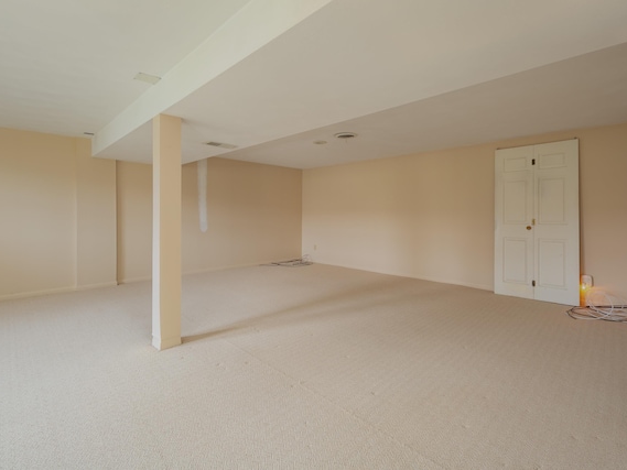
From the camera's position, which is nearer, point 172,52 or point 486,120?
point 172,52

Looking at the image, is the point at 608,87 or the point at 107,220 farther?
the point at 107,220

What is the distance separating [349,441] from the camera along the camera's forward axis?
1728 millimetres

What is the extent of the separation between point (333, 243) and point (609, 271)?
16.6 feet

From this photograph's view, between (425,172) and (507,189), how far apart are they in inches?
60.0

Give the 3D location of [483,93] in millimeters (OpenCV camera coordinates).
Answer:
(1611, -1345, 3010)

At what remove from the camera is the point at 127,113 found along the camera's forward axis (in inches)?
144

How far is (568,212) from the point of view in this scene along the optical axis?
14.0 ft

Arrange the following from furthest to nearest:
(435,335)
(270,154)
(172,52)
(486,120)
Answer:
1. (270,154)
2. (486,120)
3. (435,335)
4. (172,52)

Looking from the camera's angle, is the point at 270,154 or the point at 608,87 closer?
the point at 608,87

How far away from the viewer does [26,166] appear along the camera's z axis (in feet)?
15.8

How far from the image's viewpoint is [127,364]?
2685mm

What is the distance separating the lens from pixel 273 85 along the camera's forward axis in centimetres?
229

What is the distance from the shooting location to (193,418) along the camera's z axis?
196cm

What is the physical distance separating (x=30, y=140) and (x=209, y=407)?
5.08 m

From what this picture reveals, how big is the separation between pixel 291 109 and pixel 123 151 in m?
3.27

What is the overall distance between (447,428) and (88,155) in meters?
6.04

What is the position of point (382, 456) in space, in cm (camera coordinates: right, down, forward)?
(35, 112, 162)

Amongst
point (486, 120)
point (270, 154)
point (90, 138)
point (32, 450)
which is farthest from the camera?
point (270, 154)

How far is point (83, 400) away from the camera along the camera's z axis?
2.17 metres

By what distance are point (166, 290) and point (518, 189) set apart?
4880 millimetres

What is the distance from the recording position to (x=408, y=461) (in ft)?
5.18

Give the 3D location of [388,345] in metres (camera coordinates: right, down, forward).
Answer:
(0.71, 1.03, 3.00)
